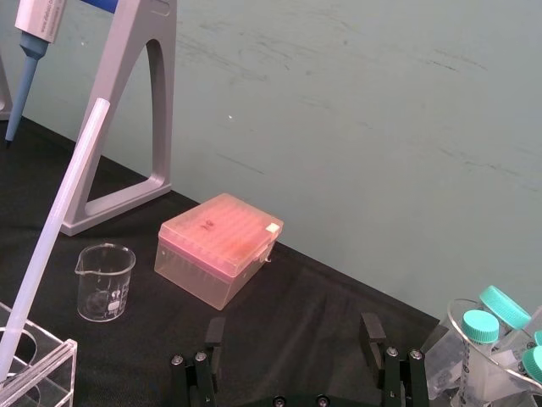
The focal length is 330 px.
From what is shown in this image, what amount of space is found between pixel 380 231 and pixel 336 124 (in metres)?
0.23

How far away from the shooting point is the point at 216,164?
0.74 meters

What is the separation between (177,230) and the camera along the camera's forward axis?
298 mm

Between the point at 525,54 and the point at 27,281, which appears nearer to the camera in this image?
the point at 27,281

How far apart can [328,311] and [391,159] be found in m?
0.38

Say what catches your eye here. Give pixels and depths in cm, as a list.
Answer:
- pink tip box [218,248]: 29.5 cm

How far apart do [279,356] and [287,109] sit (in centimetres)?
49.3

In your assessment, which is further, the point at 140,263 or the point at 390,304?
the point at 390,304

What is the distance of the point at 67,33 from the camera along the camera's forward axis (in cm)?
75.4

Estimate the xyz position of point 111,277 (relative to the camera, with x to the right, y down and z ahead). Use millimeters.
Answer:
(-115, 48, 234)

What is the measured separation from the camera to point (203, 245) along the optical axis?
293mm

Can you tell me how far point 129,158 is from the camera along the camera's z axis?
31.39 inches

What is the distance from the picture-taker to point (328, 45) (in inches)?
23.44

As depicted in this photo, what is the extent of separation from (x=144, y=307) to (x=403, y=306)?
0.971 feet

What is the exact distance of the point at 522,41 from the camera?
0.51 m

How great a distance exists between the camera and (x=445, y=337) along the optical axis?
241 millimetres

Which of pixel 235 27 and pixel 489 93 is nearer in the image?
pixel 489 93

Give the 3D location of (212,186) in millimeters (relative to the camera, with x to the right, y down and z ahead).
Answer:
(-141, -52, 767)
